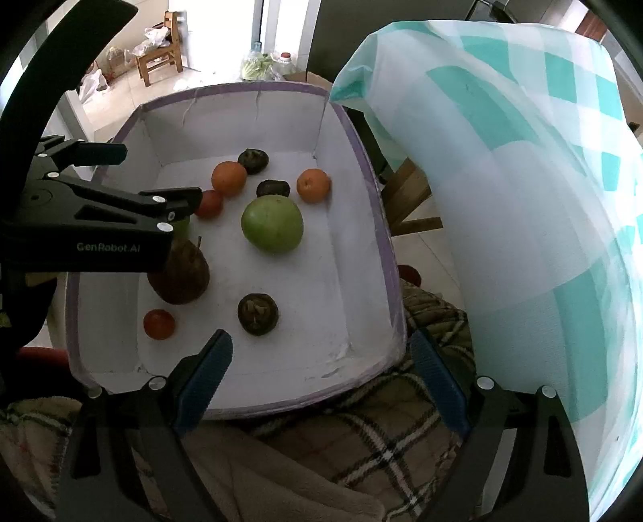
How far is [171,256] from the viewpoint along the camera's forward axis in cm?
19.0

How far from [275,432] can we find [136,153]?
35.0 centimetres

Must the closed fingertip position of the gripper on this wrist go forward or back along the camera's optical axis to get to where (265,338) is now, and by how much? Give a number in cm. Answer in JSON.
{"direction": "forward", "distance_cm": 10.6}

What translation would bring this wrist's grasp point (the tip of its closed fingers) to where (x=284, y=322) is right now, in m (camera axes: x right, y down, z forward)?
(-0.039, 0.019, 0.115)

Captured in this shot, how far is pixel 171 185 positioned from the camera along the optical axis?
0.278 m

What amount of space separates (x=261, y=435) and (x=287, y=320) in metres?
0.125

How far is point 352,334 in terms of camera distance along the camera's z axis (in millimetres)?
236

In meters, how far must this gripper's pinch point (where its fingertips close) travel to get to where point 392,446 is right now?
0.099

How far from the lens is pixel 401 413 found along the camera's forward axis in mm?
152

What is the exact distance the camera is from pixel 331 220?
28.0 centimetres

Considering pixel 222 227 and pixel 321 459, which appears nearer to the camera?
pixel 321 459

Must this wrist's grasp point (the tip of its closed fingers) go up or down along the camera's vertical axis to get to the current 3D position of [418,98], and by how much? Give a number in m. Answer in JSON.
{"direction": "up", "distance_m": 0.115}

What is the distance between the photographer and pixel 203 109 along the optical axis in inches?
9.17

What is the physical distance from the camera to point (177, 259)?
0.192 meters

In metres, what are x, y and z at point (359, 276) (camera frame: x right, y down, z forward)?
(0.034, 0.008, 0.218)

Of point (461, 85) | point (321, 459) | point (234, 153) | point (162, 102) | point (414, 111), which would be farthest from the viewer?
point (234, 153)

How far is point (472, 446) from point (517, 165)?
8.8 centimetres

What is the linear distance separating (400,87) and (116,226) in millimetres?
148

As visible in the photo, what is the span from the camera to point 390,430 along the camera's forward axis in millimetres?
141

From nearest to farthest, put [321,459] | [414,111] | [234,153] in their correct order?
1. [414,111]
2. [321,459]
3. [234,153]

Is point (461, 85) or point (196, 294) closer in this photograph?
point (461, 85)

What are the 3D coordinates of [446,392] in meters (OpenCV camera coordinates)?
(0.045, 0.045, 0.072)

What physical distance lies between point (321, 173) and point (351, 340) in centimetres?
18.7

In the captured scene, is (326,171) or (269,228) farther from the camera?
(326,171)

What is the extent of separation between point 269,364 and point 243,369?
26mm

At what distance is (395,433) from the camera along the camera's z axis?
0.139 meters

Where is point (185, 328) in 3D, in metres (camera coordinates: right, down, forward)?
(-0.142, 0.064, 0.224)
